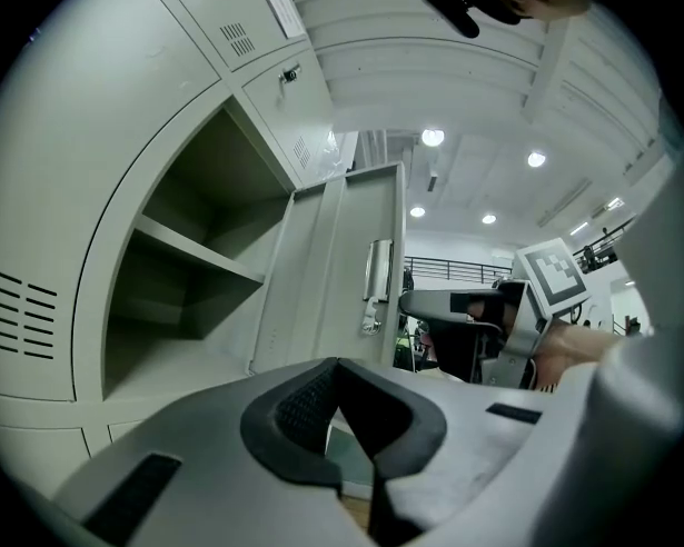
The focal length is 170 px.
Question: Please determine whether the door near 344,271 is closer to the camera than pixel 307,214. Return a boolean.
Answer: True

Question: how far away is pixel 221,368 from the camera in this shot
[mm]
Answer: About 261 mm from the camera.

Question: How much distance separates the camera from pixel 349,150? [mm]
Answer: The camera is 2451 mm from pixel 349,150.

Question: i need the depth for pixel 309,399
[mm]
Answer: Looks like 73 mm.

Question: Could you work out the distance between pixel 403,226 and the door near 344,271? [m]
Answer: Just about 0.107 m.

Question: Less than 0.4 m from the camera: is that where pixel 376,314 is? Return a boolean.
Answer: True

